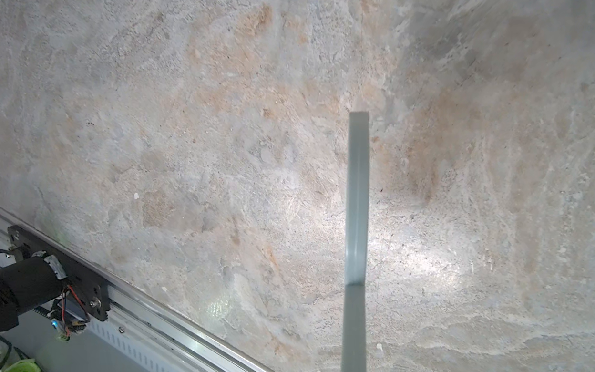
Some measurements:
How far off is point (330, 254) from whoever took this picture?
0.275 metres
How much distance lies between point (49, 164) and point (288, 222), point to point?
0.349 metres
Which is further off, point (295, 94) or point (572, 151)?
Point (295, 94)
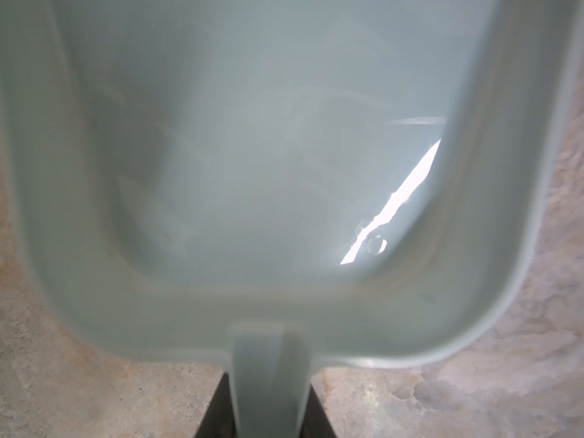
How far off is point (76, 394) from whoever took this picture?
0.104 metres
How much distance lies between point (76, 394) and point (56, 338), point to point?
0.034 metres
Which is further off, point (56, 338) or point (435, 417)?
Point (435, 417)
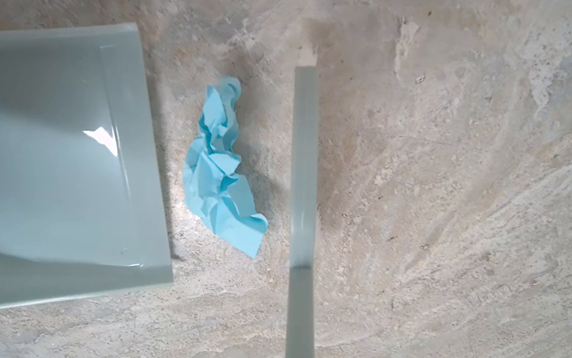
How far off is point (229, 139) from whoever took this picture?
0.182 metres
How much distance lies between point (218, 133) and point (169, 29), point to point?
0.048 metres
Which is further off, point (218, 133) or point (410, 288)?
Point (410, 288)
